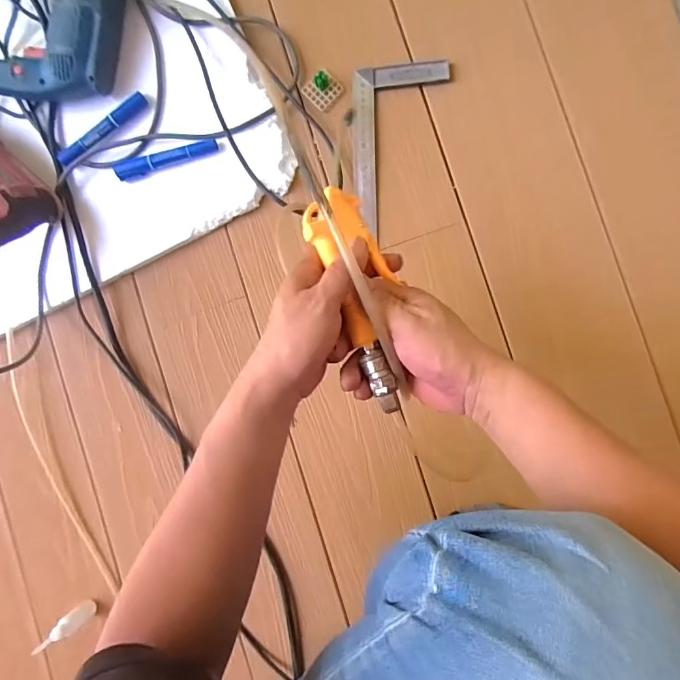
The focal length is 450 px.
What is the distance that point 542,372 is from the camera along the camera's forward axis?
1.907ft

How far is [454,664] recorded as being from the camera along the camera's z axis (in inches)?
7.82

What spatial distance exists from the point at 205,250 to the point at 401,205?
0.281m

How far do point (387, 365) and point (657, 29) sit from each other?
533mm

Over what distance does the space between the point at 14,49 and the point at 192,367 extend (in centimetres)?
51.8

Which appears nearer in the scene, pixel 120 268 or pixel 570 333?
pixel 570 333

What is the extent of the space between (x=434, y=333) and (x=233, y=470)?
6.97 inches

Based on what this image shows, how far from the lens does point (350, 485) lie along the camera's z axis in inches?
23.97

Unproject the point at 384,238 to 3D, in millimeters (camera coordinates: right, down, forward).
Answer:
(59, -134, 598)

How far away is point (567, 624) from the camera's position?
175 mm

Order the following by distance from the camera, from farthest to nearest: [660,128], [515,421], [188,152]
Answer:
[188,152]
[660,128]
[515,421]

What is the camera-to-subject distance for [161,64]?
2.104ft

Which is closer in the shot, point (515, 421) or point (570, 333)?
point (515, 421)

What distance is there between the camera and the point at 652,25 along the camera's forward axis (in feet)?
1.738

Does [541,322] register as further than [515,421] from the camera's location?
Yes

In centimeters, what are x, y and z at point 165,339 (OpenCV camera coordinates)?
(-25.4, 0.0, 65.8)

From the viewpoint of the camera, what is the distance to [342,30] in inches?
24.59

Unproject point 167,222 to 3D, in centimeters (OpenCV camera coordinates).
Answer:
(-24.4, -16.6, 64.1)

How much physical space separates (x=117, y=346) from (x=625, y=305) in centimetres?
68.5

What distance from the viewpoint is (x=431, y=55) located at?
1.954 feet

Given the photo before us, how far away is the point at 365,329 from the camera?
0.362 metres

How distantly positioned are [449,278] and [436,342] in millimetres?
287

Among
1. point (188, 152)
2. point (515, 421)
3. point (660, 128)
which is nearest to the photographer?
point (515, 421)
